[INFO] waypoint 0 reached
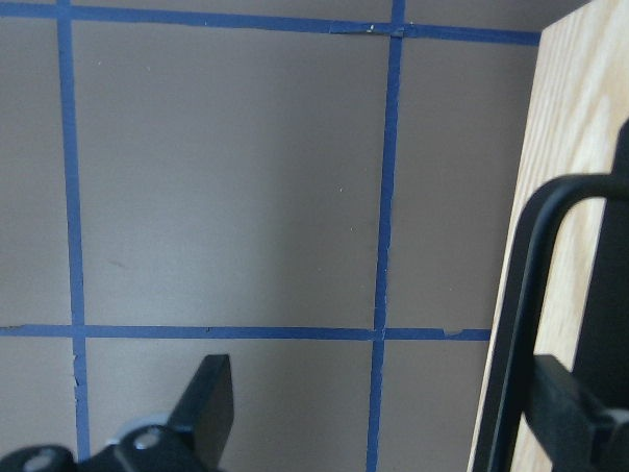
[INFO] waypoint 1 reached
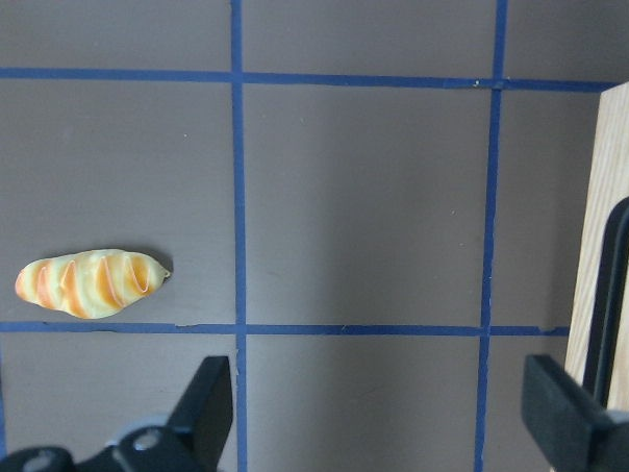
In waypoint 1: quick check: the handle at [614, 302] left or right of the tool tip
right
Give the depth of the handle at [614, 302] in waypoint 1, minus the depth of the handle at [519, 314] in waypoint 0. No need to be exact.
0.10 m
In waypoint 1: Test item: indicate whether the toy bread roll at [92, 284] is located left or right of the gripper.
left
